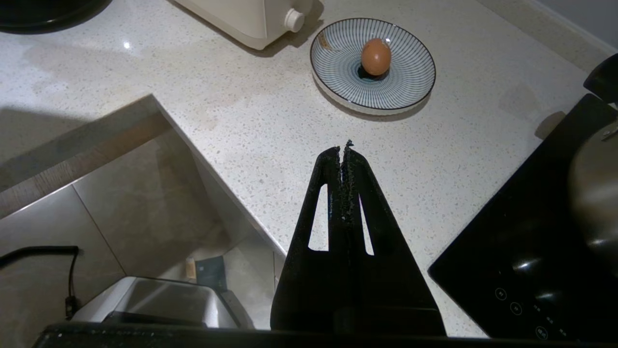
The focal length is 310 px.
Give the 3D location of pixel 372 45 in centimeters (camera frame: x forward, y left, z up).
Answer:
(43.1, -8.4, 17.9)

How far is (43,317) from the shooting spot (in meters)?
1.01

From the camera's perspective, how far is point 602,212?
1.049 feet

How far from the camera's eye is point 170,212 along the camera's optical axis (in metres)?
1.21

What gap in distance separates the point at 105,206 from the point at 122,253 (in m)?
0.21

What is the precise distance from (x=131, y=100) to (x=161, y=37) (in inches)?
4.81

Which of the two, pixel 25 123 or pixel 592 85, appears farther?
pixel 25 123

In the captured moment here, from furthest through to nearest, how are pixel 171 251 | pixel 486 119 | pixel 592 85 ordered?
pixel 171 251, pixel 486 119, pixel 592 85

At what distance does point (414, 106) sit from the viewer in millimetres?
417

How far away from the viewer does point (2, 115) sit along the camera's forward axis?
373mm

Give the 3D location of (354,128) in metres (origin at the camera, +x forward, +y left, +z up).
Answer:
(0.420, -0.057, 0.062)

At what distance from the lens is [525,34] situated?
1.853 feet

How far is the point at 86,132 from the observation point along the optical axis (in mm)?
389

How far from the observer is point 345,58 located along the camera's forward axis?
467 mm

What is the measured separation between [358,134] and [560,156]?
11.28 inches

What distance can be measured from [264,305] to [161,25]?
2.976ft

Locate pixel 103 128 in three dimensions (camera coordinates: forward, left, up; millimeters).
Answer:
(401, 271, 60)

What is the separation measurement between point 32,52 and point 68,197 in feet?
3.24

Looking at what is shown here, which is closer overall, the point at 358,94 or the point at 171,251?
the point at 358,94

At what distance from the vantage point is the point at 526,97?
0.49m

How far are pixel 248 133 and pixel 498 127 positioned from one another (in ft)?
1.17

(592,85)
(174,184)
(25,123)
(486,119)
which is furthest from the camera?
(174,184)
